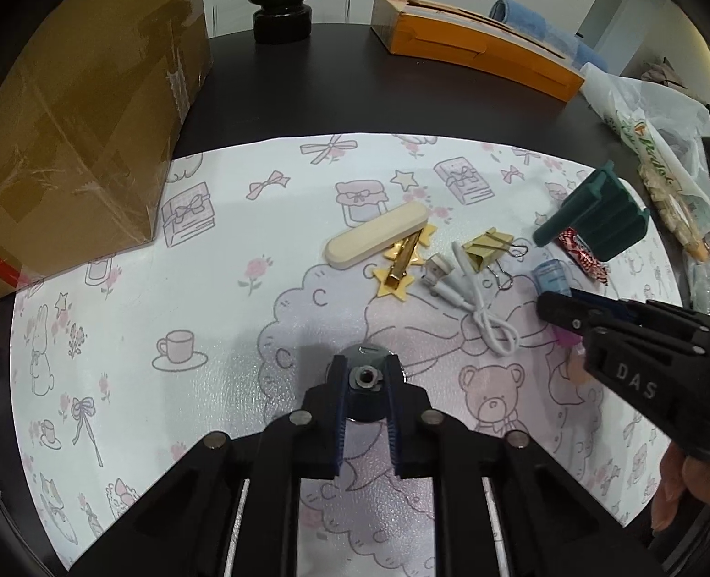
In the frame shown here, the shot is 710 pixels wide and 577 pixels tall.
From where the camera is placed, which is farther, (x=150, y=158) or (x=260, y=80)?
(x=260, y=80)

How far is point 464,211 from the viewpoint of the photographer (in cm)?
17.2

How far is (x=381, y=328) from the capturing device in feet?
0.458

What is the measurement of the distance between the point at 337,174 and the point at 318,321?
0.096 metres

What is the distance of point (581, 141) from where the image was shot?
9.97 inches

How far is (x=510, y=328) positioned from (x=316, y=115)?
0.684ft

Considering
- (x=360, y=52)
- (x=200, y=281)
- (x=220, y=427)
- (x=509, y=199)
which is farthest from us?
(x=360, y=52)

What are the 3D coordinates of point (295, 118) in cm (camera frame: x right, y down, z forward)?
(-4.8, -13.4, 19.0)

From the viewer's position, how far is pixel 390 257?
151 mm

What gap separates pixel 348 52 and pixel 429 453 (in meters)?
0.372

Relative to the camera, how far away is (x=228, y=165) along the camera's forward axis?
16.8cm

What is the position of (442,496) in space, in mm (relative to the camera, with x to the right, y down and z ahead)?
(18, 44, 46)

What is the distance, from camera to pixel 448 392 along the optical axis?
5.16 inches

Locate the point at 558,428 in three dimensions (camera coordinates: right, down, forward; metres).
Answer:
(0.127, 0.088, 0.127)

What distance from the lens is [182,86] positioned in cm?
15.6

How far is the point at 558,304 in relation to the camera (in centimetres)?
12.9

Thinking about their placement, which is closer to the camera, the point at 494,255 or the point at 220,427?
the point at 220,427

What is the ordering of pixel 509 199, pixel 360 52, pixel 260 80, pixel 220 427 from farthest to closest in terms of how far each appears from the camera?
pixel 360 52 → pixel 260 80 → pixel 509 199 → pixel 220 427

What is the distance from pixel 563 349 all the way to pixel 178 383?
230mm

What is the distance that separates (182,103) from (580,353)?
356 millimetres

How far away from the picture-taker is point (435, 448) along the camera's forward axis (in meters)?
0.065

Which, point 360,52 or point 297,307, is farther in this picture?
point 360,52

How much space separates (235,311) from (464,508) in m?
0.130
